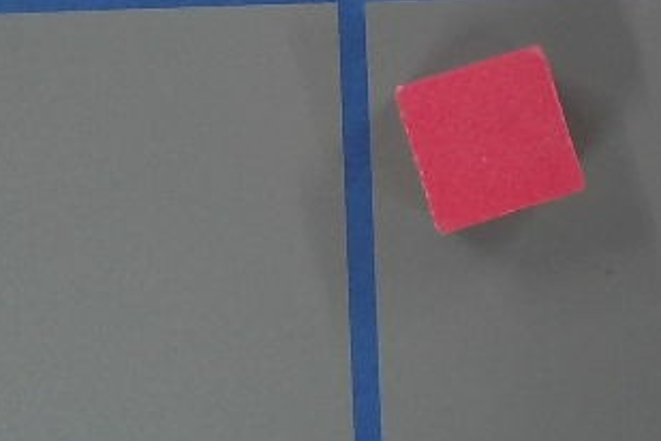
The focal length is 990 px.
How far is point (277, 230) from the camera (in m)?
0.360
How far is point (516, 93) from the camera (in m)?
0.314
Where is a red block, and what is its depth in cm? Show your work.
Position in the image: (484, 123)
Edge pixels: (415, 162), (564, 116)
Apparent span = sqrt((564 - 415)^2 + (162 - 116)^2) = 156 px
Actual span ≈ 4.9 cm
Distance = focal length * actual span / apparent span = 990 * 4.9 / 156 = 31.1 cm
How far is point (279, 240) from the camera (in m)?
0.360
